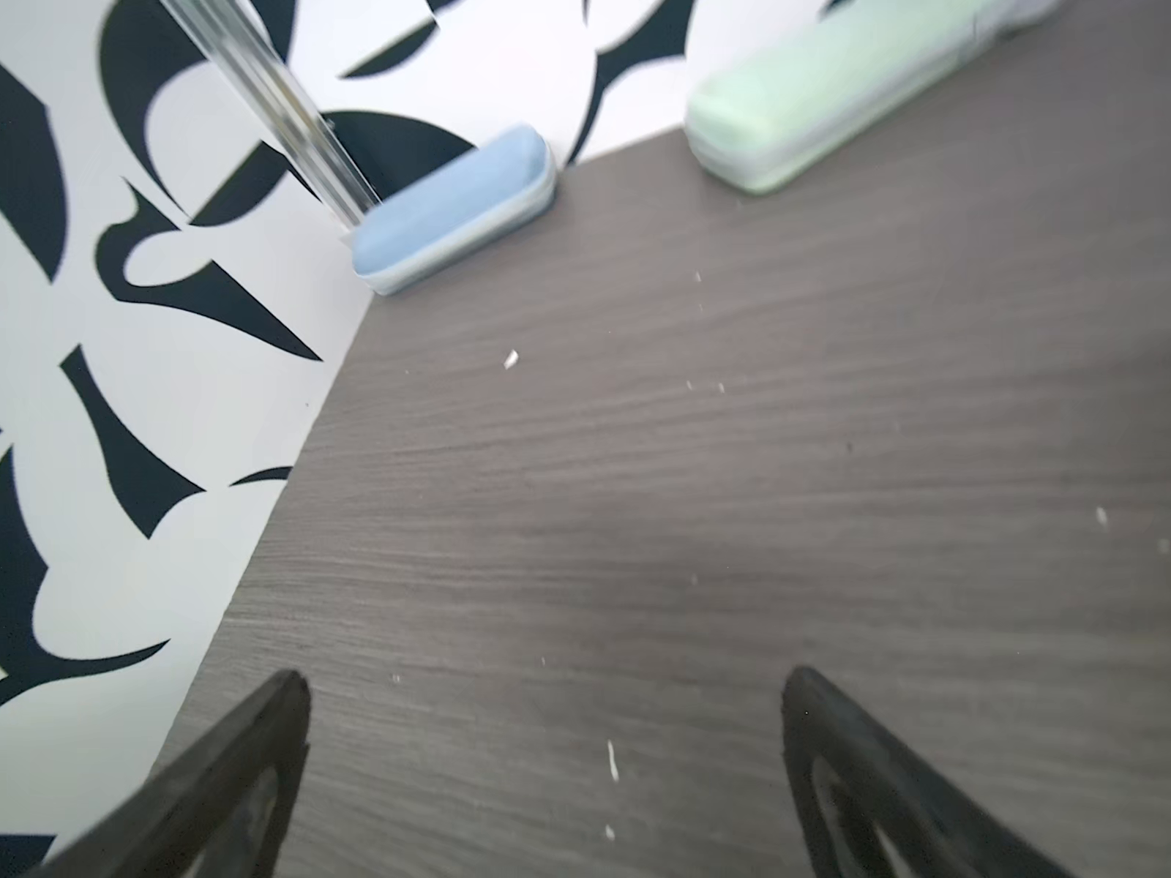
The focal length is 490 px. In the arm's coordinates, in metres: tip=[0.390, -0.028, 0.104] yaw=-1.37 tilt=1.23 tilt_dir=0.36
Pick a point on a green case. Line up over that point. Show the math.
Green case: pixel (830, 99)
Spot straight below the gripper: (640, 784)
Gap right in the picture ≈ 0.157 m
Gap up in the picture ≈ 0.266 m
Picture right, in the arm's axes = (cos(yaw), sin(yaw)) = (cos(-1.37), sin(-1.37)) = (0.199, -0.980)
Picture up, in the arm's axes = (-sin(yaw), cos(yaw)) = (0.980, 0.199)
Move = gap right · picture right + gap up · picture up = 0.157 · (0.199, -0.980) + 0.266 · (0.980, 0.199) = (0.292, -0.101) m
Goal = tip + move = (0.390, -0.028) + (0.292, -0.101) = (0.682, -0.129) m
Distance to move = √(0.292² + (-0.101)²) = 0.309 m
Lined up to begin with (within 0.02 m)? 0.309 ≥ 0.02, so no
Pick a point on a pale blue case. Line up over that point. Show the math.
Pale blue case: pixel (454, 213)
Spot straight below the gripper: (640, 784)
Gap right in the picture ≈ -0.080 m
Gap up in the picture ≈ 0.350 m
Picture right, in the arm's axes = (cos(yaw), sin(yaw)) = (cos(-1.37), sin(-1.37)) = (0.199, -0.980)
Picture up, in the arm's axes = (-sin(yaw), cos(yaw)) = (0.980, 0.199)
Move = gap right · picture right + gap up · picture up = -0.080 · (0.199, -0.980) + 0.350 · (0.980, 0.199) = (0.327, 0.148) m
Goal = tip + move = (0.390, -0.028) + (0.327, 0.148) = (0.717, 0.120) m
Distance to move = √(0.327² + 0.148²) = 0.359 m
Lined up to begin with (within 0.02 m)? 0.359 ≥ 0.02, so no
